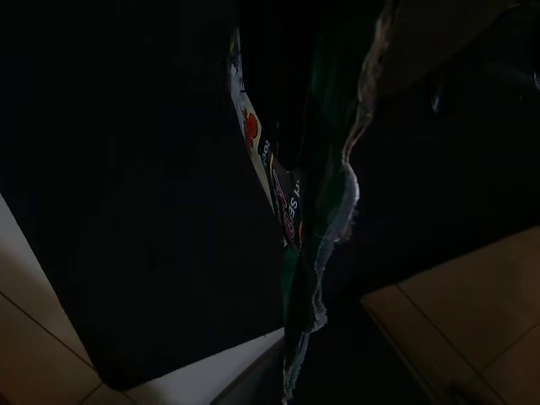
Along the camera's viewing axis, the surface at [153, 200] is 26 in out.
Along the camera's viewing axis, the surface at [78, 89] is 24 in out.
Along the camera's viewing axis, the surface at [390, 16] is 2 in out.
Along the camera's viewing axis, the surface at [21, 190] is 25 in out.
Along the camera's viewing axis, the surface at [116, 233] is 26 in out.
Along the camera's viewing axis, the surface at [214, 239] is 27 in out.
